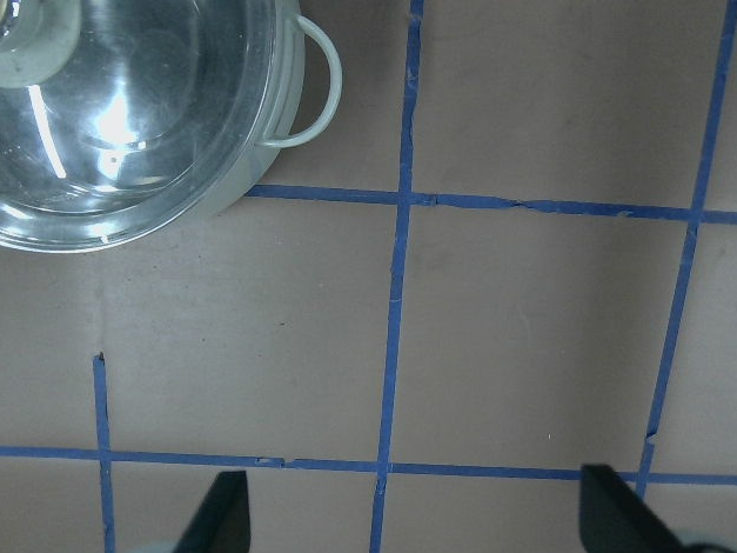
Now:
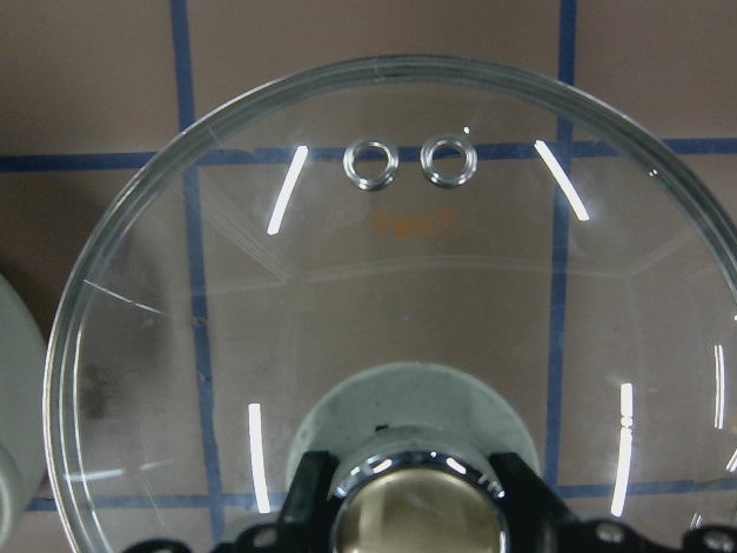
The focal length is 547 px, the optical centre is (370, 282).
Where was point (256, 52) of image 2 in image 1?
out of view
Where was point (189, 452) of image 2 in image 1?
[391, 142]
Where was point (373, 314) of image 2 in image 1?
[574, 20]
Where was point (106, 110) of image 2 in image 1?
out of view
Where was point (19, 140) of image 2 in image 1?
out of view
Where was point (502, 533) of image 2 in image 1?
moved
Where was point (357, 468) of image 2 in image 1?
out of view
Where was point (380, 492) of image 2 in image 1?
out of view
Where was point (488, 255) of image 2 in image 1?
out of view
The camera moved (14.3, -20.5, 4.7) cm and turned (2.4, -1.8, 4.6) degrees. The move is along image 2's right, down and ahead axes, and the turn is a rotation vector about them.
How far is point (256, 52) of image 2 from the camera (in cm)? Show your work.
Same point in image 1: out of view, so can't triangulate
Depth by eye ≈ 33.0 cm
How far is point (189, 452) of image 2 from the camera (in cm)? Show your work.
Same point in image 1: (391, 142)
Lens distortion: small
With the camera's turn undone = (391, 142) rotated by (-2.4, 1.8, -4.6) degrees = (398, 164)
Shift in y = 164 − 452 = -288 px
Pixels from centre = 164 − 282 = -118 px
Depth = (focal length × move down − pixels from centre × move ahead) / shift = (547 × (-20.5) − (-118) × 4.7) / (-288) = (-11213.5 − (-554.6)) / (-288) = -10658.9 / (-288) = 37.0 cm
